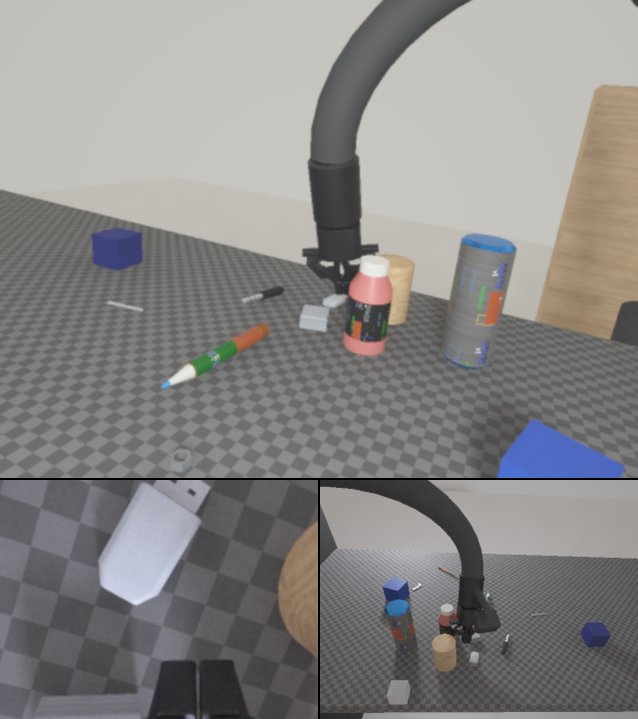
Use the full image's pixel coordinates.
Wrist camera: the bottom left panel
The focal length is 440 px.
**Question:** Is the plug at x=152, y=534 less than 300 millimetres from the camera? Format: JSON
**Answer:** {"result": true}

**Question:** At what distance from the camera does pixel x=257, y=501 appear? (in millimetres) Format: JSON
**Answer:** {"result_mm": 136}

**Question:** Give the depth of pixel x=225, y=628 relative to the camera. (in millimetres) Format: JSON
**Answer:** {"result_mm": 145}

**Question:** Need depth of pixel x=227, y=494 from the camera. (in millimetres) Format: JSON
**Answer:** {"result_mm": 135}

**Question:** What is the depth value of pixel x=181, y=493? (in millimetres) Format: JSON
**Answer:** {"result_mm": 127}

